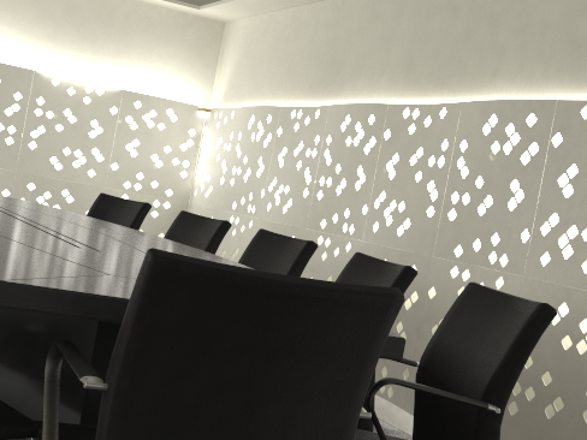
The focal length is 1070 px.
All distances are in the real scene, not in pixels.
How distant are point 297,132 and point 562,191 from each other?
226cm

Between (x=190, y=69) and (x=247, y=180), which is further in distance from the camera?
(x=190, y=69)

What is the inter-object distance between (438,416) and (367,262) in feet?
2.61

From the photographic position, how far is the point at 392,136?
494 centimetres

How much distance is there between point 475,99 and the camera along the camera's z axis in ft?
14.8

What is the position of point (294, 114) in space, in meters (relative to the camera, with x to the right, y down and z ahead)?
(0.00, -0.60, 6.08)

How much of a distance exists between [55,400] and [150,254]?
0.41 meters

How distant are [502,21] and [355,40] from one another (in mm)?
1243

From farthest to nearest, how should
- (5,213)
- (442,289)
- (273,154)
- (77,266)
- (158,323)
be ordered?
1. (273,154)
2. (442,289)
3. (5,213)
4. (77,266)
5. (158,323)

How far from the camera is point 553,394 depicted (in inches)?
146

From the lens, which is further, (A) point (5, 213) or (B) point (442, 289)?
(B) point (442, 289)

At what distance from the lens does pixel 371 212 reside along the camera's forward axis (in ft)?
16.4

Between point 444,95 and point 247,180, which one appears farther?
point 247,180

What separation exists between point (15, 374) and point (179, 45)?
521cm

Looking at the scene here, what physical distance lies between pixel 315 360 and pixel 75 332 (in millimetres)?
622

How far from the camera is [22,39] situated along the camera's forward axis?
22.1 feet

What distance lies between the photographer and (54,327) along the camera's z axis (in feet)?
6.85

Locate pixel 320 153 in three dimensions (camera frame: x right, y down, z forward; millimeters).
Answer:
(138, -346, 5550)

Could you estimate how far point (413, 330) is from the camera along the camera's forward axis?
453cm

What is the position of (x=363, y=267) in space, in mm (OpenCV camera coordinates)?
(200, 136, 3085)

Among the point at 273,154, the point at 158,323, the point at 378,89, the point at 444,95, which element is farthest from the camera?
the point at 273,154

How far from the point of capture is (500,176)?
4.16 m

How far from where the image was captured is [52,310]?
1636 millimetres
